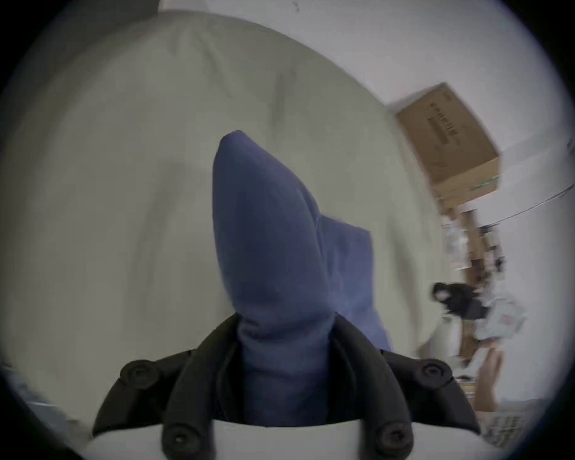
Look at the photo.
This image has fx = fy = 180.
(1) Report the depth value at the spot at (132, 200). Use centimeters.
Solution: 11.3 centimeters.
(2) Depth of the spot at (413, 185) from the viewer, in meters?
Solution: 0.513 meters.
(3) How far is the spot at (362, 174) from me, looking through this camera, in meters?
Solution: 0.309 meters.
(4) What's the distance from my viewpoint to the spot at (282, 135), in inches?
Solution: 8.9 inches.
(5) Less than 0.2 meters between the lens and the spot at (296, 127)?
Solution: No.
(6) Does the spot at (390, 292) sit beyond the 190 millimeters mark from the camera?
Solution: Yes.
